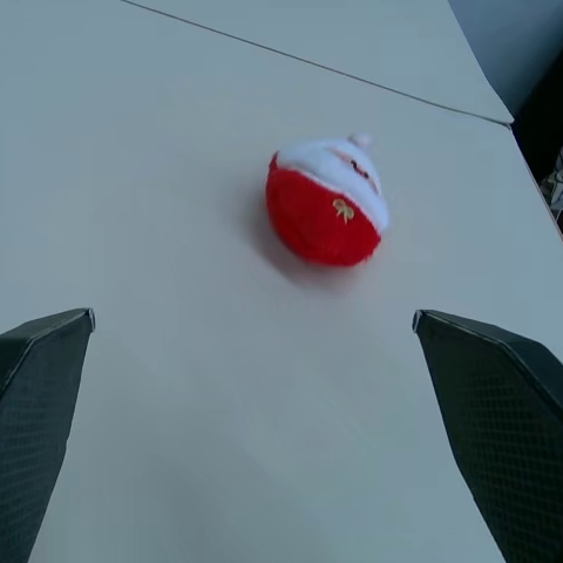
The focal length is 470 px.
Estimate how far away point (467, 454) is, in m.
0.081
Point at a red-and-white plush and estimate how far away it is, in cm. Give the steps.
Location: (327, 208)
Endpoints: (270, 220), (381, 190)
Size in the image = √((381 − 270)² + (220 − 190)²) = 115 px
Actual size ≈ 5.3 cm
Depth = focal length × actual size ÷ size in the image = 470 × 5.3 ÷ 115 = 21.7 cm
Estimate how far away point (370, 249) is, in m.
0.207
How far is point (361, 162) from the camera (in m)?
0.216
